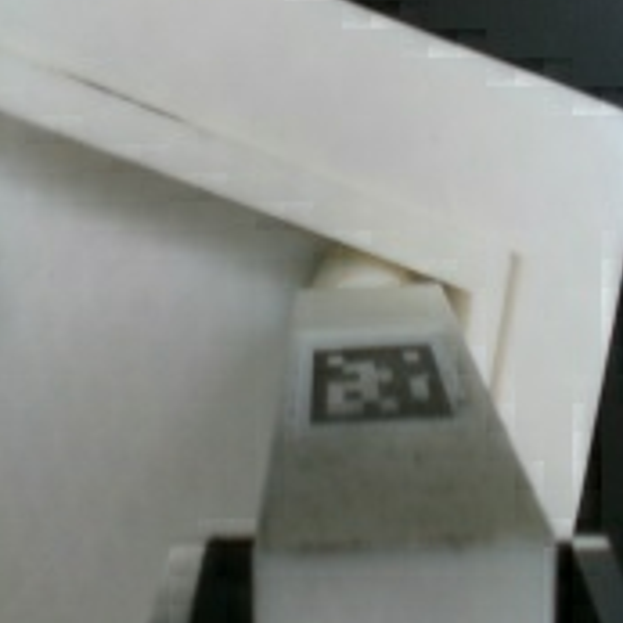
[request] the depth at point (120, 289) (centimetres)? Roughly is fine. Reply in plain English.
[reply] The estimated depth of point (120, 289) from the camera is 15 cm.
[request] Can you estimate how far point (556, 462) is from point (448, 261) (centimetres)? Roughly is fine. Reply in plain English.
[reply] A string stretched from point (448, 261) to point (556, 462) would measure 4 cm.
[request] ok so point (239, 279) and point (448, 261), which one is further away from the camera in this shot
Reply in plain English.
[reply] From the camera's viewpoint, the farther of point (239, 279) and point (448, 261) is point (239, 279).
